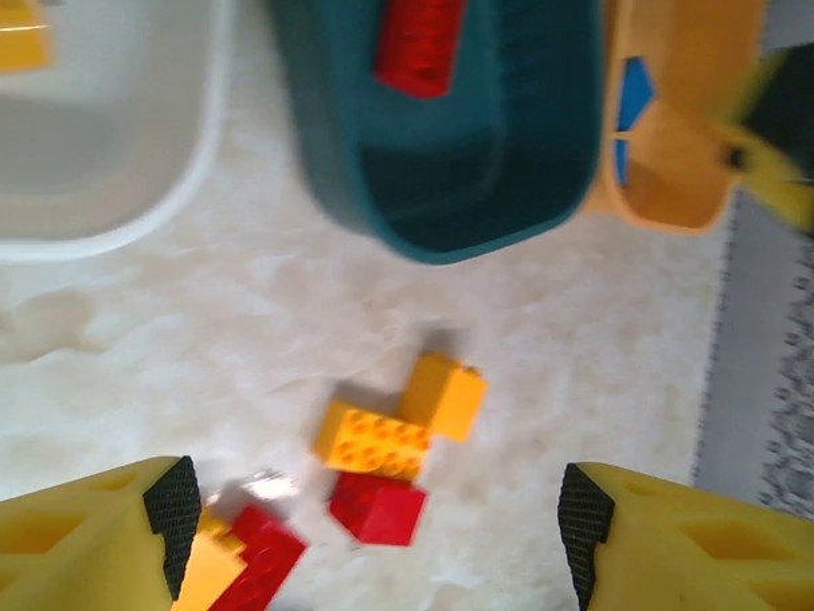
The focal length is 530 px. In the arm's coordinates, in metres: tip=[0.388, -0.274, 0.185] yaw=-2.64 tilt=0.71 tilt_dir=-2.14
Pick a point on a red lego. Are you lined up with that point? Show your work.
Red lego: pixel (418, 47)
Where the gripper would land if lowered straight down: (143, 330)
Offset right in the picture ≈ 0.126 m
Offset up in the picture ≈ 0.132 m
Picture right, in the arm's axes = (cos(yaw), sin(yaw)) = (cos(-2.64), sin(-2.64)) = (-0.877, -0.481)
Picture up, in the arm's axes = (-sin(yaw), cos(yaw)) = (0.481, -0.877)
Move = offset right · picture right + offset up · picture up = 0.126 · (-0.877, -0.481) + 0.132 · (0.481, -0.877) = (-0.047, -0.176) m
Target = tip + move = (0.388, -0.274) + (-0.047, -0.176) = (0.341, -0.450) m
Length of the move = √((-0.047)² + (-0.176)²) = 0.182 m
Lined up (within 0.02 m)? 0.182 ≥ 0.02, so no
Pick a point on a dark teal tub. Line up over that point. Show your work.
Dark teal tub: pixel (454, 177)
Where the gripper would land if lowered straight down: (143, 330)
Offset right in the picture ≈ 0.173 m
Offset up in the picture ≈ 0.073 m
Picture right, in the arm's axes = (cos(yaw), sin(yaw)) = (cos(-2.64), sin(-2.64)) = (-0.877, -0.481)
Picture up, in the arm's axes = (-sin(yaw), cos(yaw)) = (0.481, -0.877)
Move = offset right · picture right + offset up · picture up = 0.173 · (-0.877, -0.481) + 0.073 · (0.481, -0.877) = (-0.117, -0.147) m
Target = tip + move = (0.388, -0.274) + (-0.117, -0.147) = (0.271, -0.421) m
Length of the move = √((-0.117)² + (-0.147)²) = 0.188 m
Lined up before moving (within 0.02 m)? 0.188 ≥ 0.02, so no
